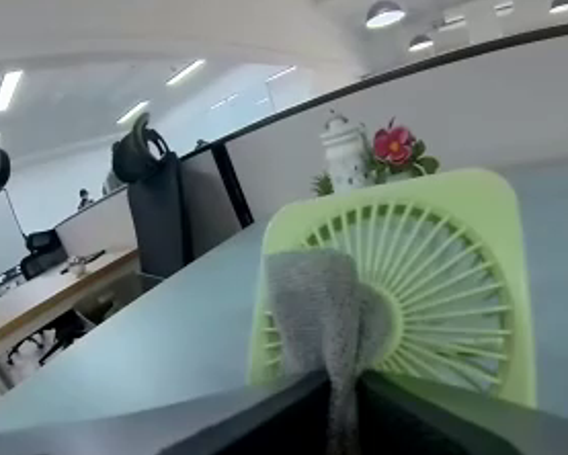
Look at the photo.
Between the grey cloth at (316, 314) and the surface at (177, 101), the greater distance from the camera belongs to the surface at (177, 101).
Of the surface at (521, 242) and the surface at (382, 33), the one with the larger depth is the surface at (382, 33).
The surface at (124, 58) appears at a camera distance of 251.9 cm.
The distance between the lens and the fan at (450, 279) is 11.0 cm.
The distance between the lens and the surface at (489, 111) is 48.4 cm.
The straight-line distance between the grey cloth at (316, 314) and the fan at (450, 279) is 5.5 cm.
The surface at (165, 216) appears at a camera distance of 89.0 cm.
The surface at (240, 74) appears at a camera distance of 496.1 cm.
